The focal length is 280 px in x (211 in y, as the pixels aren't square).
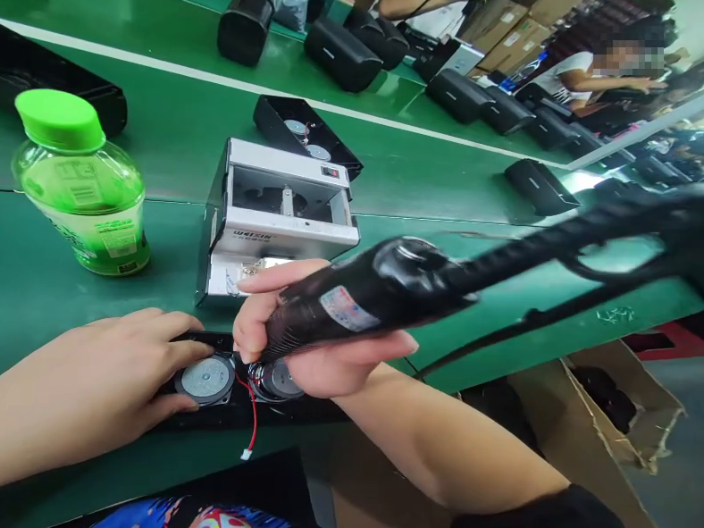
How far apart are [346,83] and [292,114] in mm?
371

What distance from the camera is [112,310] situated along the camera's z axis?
226mm

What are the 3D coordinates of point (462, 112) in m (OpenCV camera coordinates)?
(0.473, -0.905, 1.464)

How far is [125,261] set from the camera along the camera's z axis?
0.724ft

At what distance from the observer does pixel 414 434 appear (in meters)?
0.216

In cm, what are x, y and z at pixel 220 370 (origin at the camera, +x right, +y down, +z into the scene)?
(-11.5, 12.5, 22.0)

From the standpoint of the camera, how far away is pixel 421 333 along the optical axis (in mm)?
498

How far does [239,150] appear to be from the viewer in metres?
0.234

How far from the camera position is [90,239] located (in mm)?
165

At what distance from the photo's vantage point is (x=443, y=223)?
102.1 centimetres

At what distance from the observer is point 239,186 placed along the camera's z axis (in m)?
0.259

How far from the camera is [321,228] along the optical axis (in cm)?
24.4

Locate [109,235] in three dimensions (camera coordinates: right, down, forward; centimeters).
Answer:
(-17.8, -2.9, 17.1)
